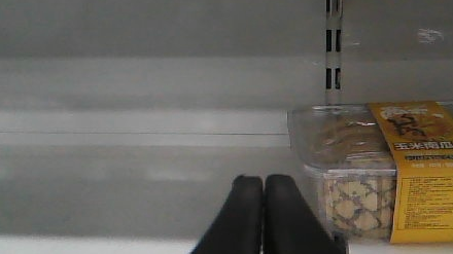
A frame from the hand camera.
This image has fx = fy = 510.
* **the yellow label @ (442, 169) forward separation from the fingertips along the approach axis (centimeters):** 26.7
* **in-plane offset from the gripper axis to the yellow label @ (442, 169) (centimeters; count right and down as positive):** (15.2, 14.7)
